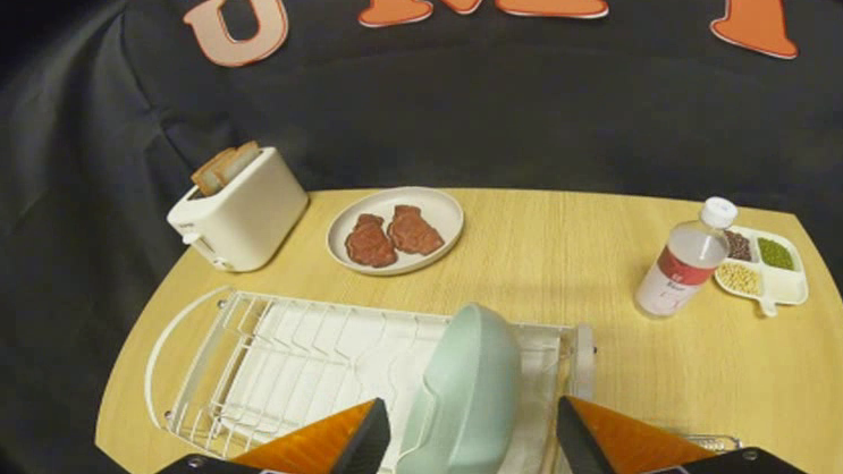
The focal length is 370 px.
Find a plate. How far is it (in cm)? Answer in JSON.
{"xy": [438, 206], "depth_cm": 53.7}
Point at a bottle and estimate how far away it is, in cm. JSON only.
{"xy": [696, 250], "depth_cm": 28.9}
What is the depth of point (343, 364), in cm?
39.0
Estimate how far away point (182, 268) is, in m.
0.56
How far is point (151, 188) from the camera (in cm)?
64.8
